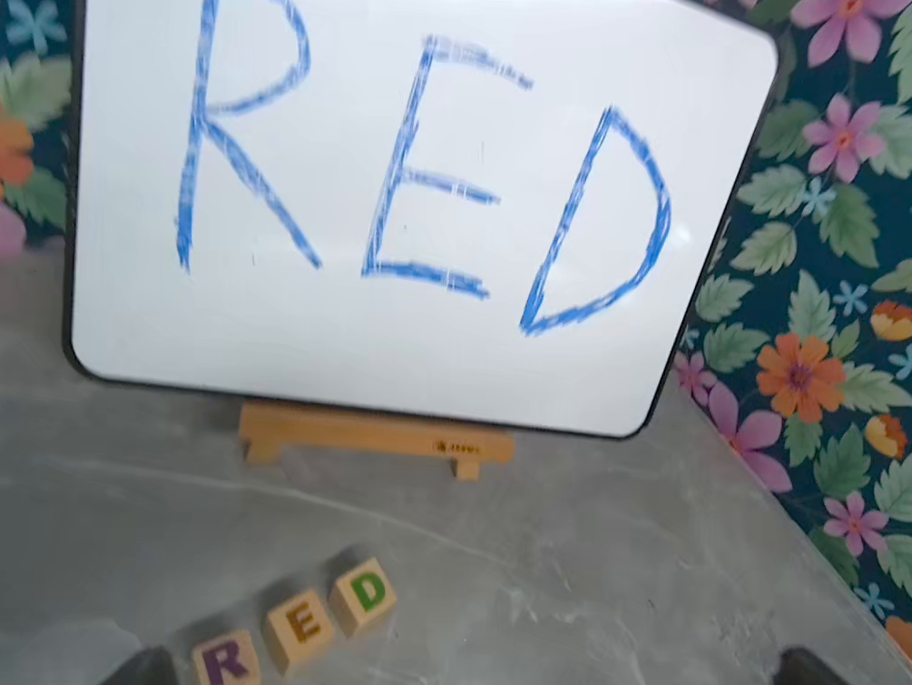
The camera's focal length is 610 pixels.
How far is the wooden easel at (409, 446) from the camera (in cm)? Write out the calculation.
Real size: about 19.0 cm
Opposite edges: (239, 431), (513, 456)
Apparent size = sqrt((513 - 239)^2 + (456 - 431)^2) = 275 px
Distance = focal length * real size / apparent size = 610 * 19.0 / 275 = 42.1 cm
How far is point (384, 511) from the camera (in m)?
0.443
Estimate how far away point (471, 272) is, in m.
0.422
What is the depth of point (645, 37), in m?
0.393
